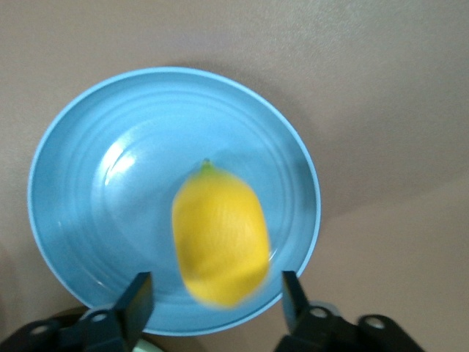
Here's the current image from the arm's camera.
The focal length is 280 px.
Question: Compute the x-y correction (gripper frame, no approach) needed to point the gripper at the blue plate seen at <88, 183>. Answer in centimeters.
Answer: 10.0 to the left, 4.9 up

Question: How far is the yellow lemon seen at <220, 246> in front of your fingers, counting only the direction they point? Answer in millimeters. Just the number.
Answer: 18

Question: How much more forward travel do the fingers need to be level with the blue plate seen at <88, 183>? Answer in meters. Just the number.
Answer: 0.055

